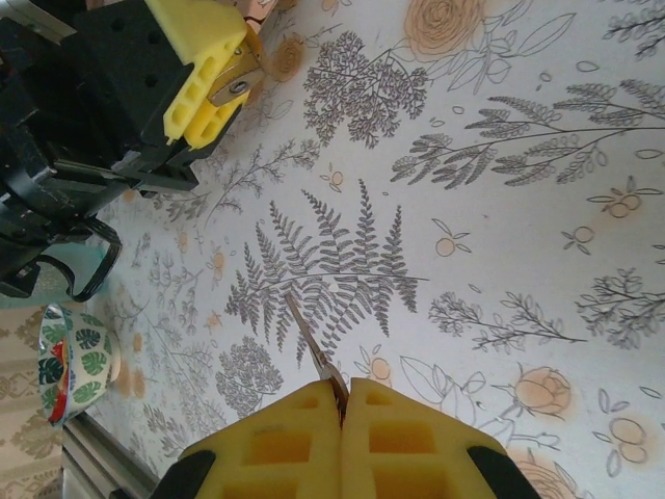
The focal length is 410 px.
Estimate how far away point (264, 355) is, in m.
0.26
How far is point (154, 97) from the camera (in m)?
0.17
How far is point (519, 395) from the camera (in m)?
0.15
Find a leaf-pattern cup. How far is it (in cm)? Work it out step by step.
Position in the image: (73, 360)
Opposite edges: (78, 313), (78, 413)
Size in pixels = 413 - 313 = 100 px
Actual size ~ 9.4 cm
Distance = focal length * actual size / size in pixels = 410 * 9.4 / 100 = 38.5 cm
